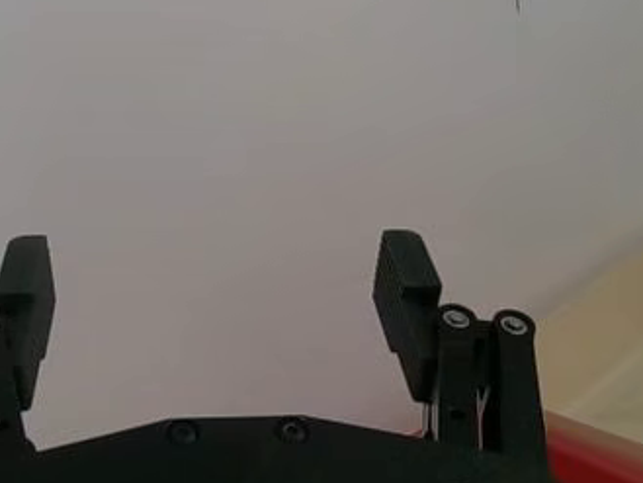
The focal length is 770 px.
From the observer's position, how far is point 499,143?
64.9 centimetres

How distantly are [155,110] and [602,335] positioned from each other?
0.45 metres

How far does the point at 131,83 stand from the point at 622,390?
504 mm

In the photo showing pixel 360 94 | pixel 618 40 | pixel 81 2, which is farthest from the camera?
pixel 618 40

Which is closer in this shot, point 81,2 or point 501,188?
point 81,2

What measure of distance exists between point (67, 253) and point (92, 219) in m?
0.02

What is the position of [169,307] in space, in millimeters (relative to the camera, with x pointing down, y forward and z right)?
(41, 476, -95)

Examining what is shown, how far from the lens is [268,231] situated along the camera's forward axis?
0.52 metres

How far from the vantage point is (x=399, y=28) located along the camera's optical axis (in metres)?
0.55

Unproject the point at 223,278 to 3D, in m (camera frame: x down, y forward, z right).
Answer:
(0.024, 0.500, -0.064)

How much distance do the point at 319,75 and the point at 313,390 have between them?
0.22 metres

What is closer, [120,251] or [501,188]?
[120,251]

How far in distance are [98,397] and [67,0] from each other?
0.757 feet

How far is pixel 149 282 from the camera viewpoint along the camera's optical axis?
466 millimetres

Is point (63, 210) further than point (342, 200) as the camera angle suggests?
No

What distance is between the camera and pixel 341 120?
53.8 centimetres

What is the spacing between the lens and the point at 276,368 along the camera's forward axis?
1.755 feet

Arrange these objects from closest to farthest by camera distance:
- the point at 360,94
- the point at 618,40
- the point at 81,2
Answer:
the point at 81,2, the point at 360,94, the point at 618,40

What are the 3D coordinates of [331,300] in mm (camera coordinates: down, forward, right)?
(41, 562, 5)

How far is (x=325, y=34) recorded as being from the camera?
20.09 inches

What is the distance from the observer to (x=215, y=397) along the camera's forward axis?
1.655 feet

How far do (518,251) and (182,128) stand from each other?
34.1 centimetres

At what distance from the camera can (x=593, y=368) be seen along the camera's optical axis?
69.2 cm
